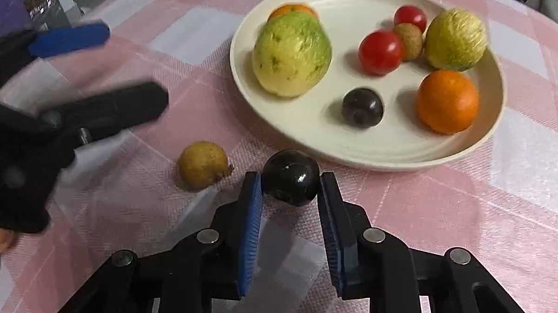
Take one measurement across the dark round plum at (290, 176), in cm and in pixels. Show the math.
Physical span ~ 2.4 cm
Endpoints: (281, 201), (300, 152)
Span in pixels = sqrt((300 - 281)**2 + (201 - 152)**2) = 53 px
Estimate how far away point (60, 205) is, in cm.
14.0
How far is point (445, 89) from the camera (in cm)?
14.7
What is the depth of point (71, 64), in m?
0.24
